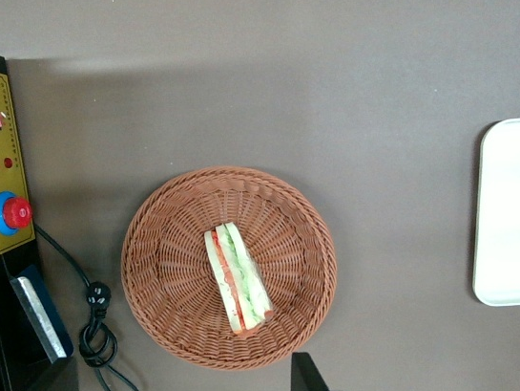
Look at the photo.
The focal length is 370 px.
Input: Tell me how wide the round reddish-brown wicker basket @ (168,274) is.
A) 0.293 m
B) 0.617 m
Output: A
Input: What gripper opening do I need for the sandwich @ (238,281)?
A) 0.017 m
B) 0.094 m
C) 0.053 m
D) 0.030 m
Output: C
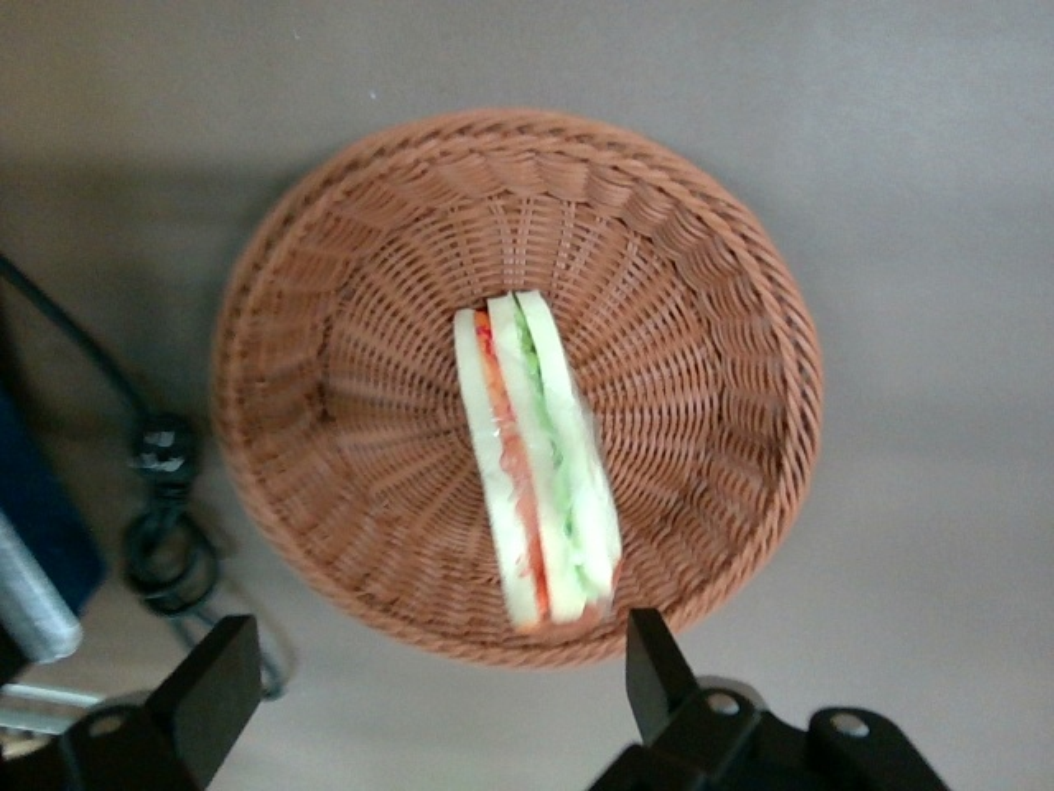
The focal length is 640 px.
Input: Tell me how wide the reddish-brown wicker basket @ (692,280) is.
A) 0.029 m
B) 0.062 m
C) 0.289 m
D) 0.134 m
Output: C
